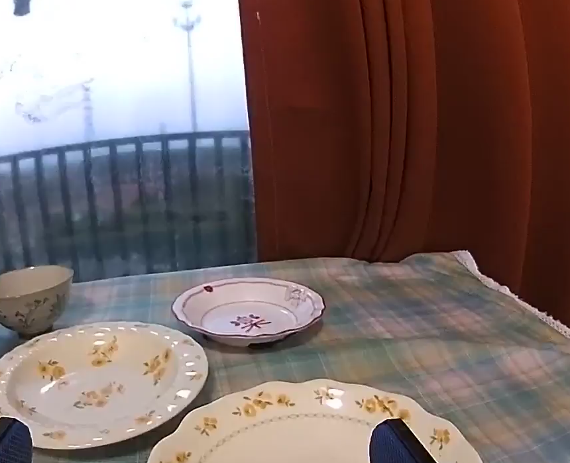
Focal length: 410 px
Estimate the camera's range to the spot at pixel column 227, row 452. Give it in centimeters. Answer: Maybe 24.3 cm.
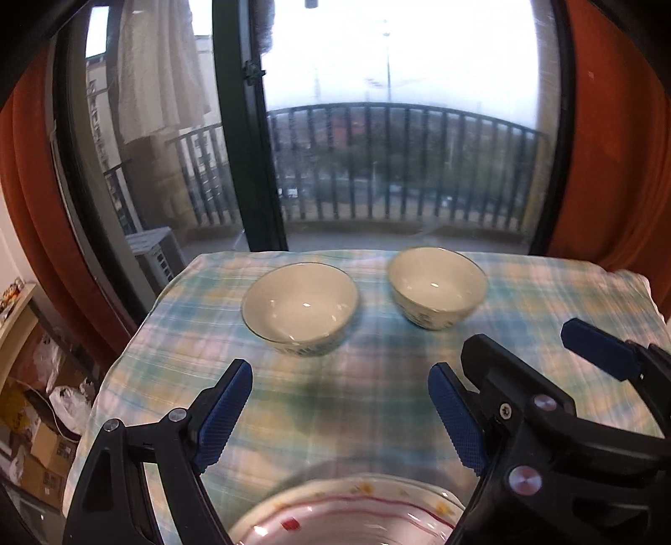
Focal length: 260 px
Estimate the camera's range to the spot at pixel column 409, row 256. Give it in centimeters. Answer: Maybe 32.5 cm.
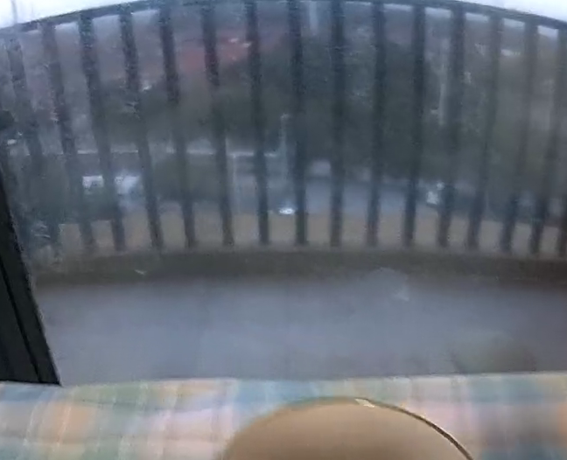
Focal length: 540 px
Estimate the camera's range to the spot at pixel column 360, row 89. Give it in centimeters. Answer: Maybe 46.0 cm.
